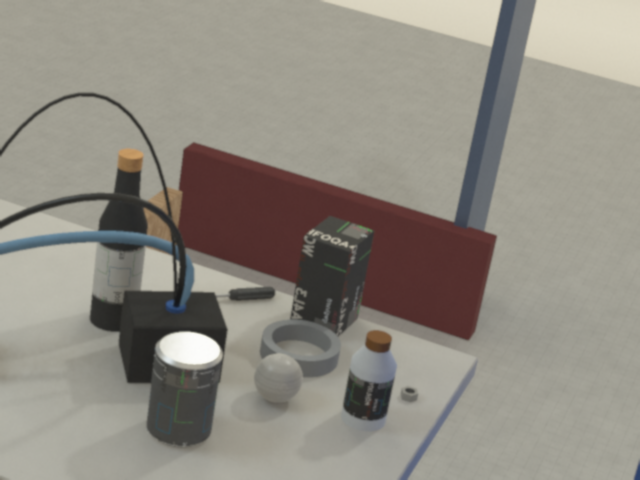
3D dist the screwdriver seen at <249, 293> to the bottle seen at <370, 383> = 0.32m
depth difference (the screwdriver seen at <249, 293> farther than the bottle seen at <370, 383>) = 0.26m
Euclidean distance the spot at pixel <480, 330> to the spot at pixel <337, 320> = 2.15m
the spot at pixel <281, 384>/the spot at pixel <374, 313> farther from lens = the spot at pixel <374, 313>
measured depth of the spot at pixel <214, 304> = 1.80m
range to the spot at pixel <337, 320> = 1.90m
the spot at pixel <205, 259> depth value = 4.13m
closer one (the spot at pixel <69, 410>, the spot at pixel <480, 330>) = the spot at pixel <69, 410>
